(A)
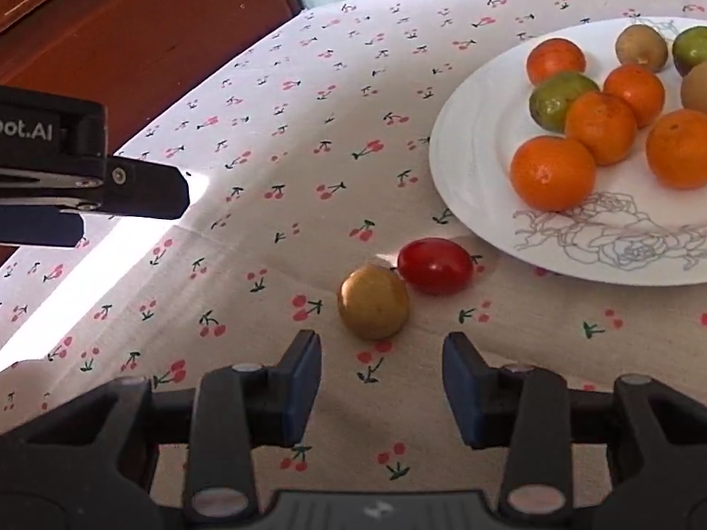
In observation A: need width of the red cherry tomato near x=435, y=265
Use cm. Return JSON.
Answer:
{"result_cm": 3.0}
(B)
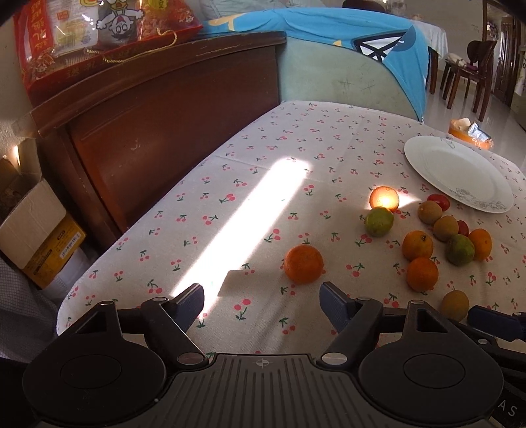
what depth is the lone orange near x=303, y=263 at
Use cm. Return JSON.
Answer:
{"result_cm": 18.6}
